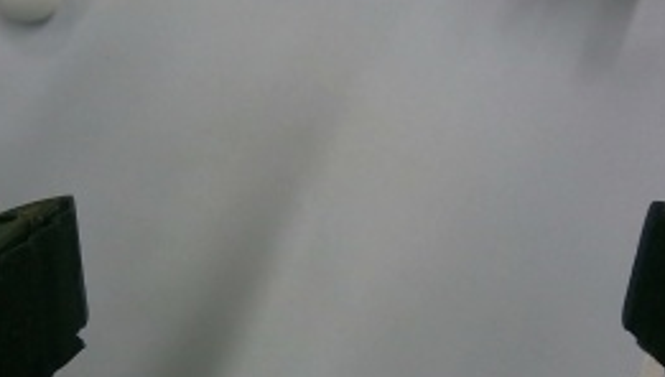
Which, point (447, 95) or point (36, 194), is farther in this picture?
point (447, 95)

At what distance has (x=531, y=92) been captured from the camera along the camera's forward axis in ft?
0.844

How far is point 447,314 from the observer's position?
0.754 feet

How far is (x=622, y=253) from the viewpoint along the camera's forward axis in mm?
255

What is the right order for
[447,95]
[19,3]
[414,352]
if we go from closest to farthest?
[19,3] < [414,352] < [447,95]

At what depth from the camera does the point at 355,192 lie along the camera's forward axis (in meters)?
0.229

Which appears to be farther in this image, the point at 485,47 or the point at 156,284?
the point at 485,47

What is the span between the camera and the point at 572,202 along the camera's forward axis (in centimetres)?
25.3

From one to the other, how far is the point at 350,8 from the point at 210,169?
9.4 centimetres

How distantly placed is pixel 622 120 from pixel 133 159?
22.1 cm

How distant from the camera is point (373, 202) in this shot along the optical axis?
0.755 feet

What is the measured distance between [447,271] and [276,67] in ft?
0.363

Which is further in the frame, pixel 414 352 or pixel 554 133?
pixel 554 133

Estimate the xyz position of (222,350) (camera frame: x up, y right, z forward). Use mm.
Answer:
(-61, -42, 206)

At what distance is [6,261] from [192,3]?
181 millimetres

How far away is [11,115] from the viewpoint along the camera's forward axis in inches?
7.95

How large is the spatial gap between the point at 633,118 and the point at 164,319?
0.230m

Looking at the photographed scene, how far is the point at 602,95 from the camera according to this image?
10.49 inches

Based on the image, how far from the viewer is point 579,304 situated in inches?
9.66

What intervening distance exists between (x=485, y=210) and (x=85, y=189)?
0.536 feet

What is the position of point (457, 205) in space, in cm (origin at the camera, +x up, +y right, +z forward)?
(-0.7, 5.3, 23.9)

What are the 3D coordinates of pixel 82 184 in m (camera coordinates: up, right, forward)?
(0.001, -0.094, 0.204)

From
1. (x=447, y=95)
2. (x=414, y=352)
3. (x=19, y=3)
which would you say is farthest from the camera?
(x=447, y=95)
